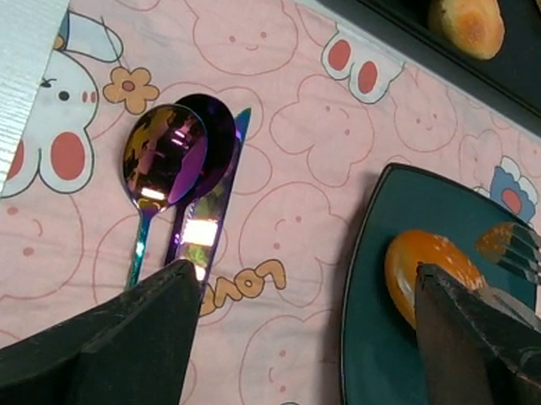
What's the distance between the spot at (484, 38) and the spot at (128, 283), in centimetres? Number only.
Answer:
30.7
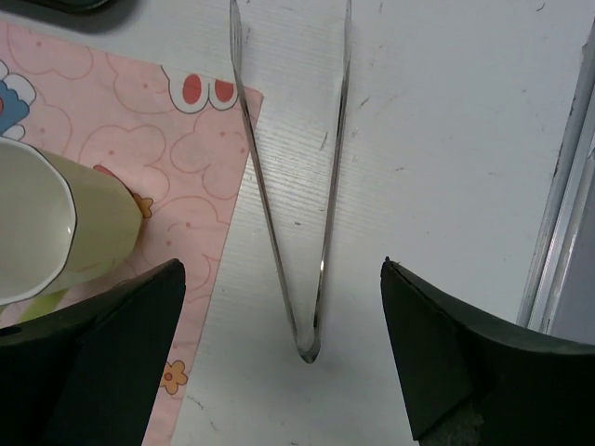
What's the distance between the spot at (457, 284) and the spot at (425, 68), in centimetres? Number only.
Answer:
17.7
